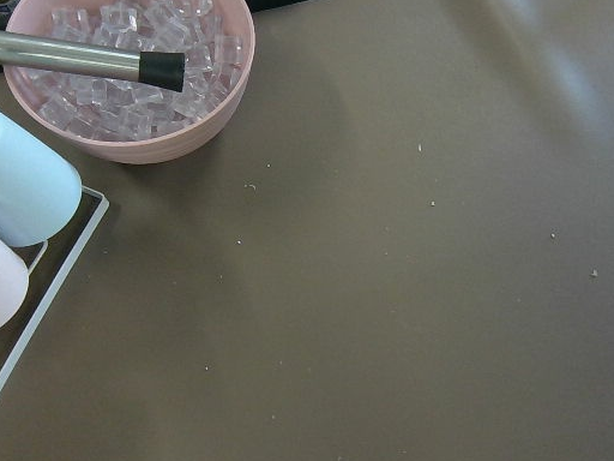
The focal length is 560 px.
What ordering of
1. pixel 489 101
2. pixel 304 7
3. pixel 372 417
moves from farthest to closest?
pixel 304 7 > pixel 489 101 > pixel 372 417

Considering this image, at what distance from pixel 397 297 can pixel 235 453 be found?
177 mm

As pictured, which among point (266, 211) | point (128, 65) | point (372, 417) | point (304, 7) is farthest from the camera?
point (304, 7)

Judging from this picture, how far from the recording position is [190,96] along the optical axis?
1.462 ft

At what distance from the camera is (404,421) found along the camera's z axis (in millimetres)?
434

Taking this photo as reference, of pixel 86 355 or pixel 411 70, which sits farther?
pixel 411 70

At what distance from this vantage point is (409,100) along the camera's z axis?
529mm

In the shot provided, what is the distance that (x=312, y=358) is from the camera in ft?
1.473

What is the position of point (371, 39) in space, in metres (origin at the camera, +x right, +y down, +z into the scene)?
(0.064, -0.190, 0.551)

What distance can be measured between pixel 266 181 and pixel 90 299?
17.7cm

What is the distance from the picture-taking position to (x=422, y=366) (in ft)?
1.472

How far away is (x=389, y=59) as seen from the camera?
0.544m

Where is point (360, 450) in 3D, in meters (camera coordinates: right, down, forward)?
(0.041, 0.168, 0.425)

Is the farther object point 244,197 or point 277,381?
point 244,197

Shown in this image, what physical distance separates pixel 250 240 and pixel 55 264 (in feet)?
0.527

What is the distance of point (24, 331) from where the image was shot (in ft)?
1.461

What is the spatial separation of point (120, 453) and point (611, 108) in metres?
0.527

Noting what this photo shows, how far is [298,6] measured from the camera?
56.3cm

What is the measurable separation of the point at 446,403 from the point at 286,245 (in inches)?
7.22

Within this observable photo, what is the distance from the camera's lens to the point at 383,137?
0.517 m

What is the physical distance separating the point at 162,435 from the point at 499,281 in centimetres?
30.0

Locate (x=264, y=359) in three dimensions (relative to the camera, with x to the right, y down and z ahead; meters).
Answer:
(-0.034, 0.103, 0.448)

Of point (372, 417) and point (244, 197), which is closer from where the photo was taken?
point (372, 417)
